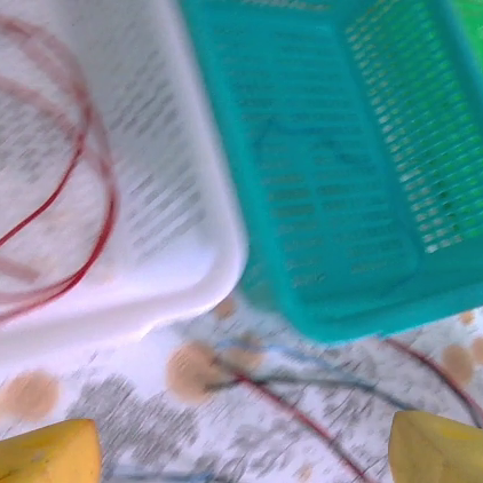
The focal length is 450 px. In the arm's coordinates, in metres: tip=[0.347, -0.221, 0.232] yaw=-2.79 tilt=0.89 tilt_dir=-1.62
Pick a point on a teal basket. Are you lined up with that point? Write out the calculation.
Teal basket: pixel (394, 220)
Going straight down, the gripper lands at: (98, 438)
Gap right in the picture ≈ 0.259 m
Gap up in the picture ≈ 0.194 m
Picture right, in the arm's axes = (cos(yaw), sin(yaw)) = (cos(-2.79), sin(-2.79)) = (-0.939, -0.344)
Picture up, in the arm's axes = (-sin(yaw), cos(yaw)) = (0.344, -0.939)
Move = gap right × picture right + gap up × picture up = 0.259 × (-0.939, -0.344) + 0.194 × (0.344, -0.939) = (-0.176, -0.271) m
Goal = tip + move = (0.347, -0.221) + (-0.176, -0.271) = (0.171, -0.492) m
Distance to move = √((-0.176)² + (-0.271)²) = 0.323 m
Lined up (within 0.02 m)? 0.323 ≥ 0.02, so no
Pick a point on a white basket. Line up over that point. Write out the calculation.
White basket: pixel (175, 256)
Going straight down, the gripper lands at: (98, 438)
Gap right in the picture ≈ 0.027 m
Gap up in the picture ≈ 0.100 m
Picture right, in the arm's axes = (cos(yaw), sin(yaw)) = (cos(-2.79), sin(-2.79)) = (-0.939, -0.344)
Picture up, in the arm's axes = (-sin(yaw), cos(yaw)) = (0.344, -0.939)
Move = gap right × picture right + gap up × picture up = 0.027 × (-0.939, -0.344) + 0.100 × (0.344, -0.939) = (0.009, -0.103) m
Goal = tip + move = (0.347, -0.221) + (0.009, -0.103) = (0.356, -0.324) m
Distance to move = √(0.009² + (-0.103)²) = 0.103 m
Already lined up (within 0.02 m)? 0.103 ≥ 0.02, so no
